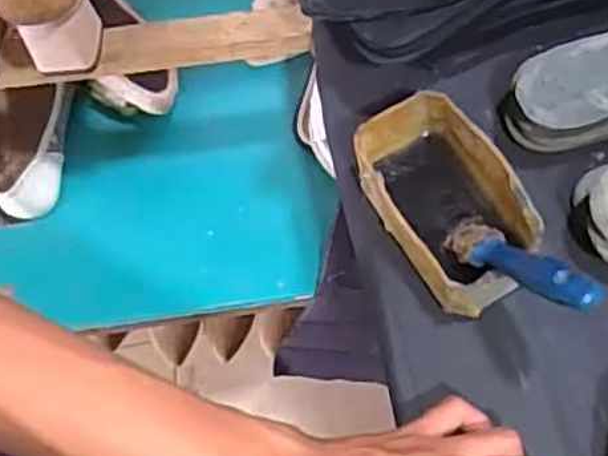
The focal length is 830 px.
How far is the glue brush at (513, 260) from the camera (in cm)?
46.1
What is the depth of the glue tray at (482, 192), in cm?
53.0
